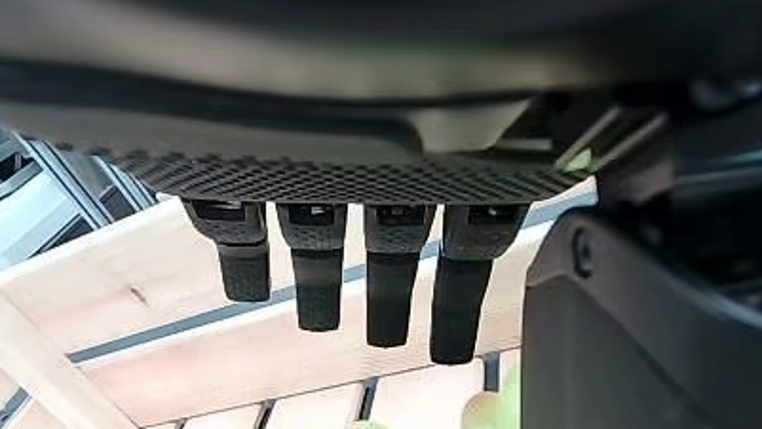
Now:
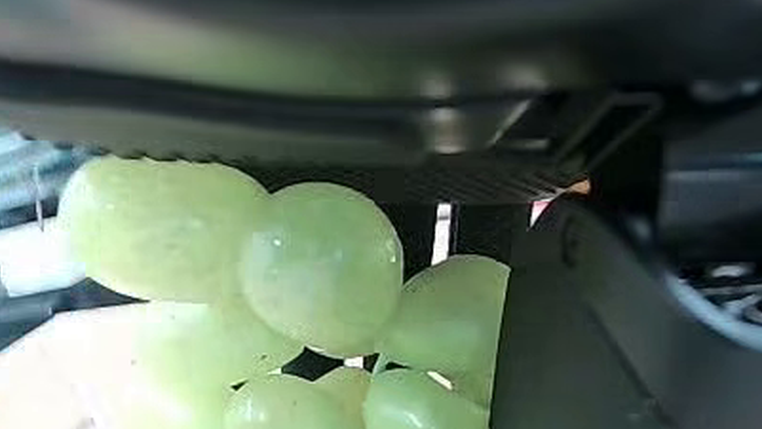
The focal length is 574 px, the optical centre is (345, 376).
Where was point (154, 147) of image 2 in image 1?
on the gripper
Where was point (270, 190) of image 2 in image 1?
moved
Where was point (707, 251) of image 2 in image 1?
on the gripper
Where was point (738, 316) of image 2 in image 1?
on the gripper
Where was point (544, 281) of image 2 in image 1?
on the gripper
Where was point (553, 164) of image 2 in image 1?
on the gripper
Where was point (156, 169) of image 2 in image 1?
moved
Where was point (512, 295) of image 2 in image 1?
on the gripper
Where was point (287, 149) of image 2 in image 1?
on the gripper
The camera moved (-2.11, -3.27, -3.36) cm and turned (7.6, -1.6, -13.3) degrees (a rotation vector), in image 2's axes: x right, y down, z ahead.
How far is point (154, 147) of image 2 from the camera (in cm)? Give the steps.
Match in image 1: it moves with the camera, so can't triangulate
Depth by eye ≈ 6.4 cm
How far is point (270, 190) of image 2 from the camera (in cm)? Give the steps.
Match in image 1: it moved, so can't triangulate
Depth by eye ≈ 7.9 cm
